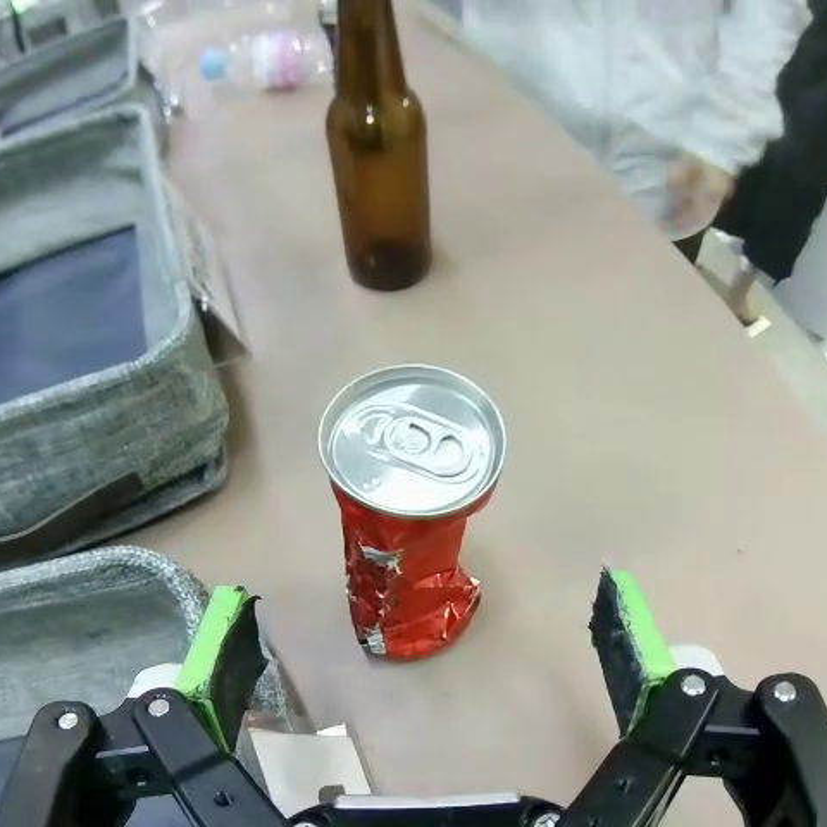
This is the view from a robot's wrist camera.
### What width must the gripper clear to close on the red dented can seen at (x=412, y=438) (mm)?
42

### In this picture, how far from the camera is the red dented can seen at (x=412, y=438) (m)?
0.172

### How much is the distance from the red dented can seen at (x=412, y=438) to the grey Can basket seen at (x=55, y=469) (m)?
0.160

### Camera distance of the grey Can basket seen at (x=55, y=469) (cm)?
23.1

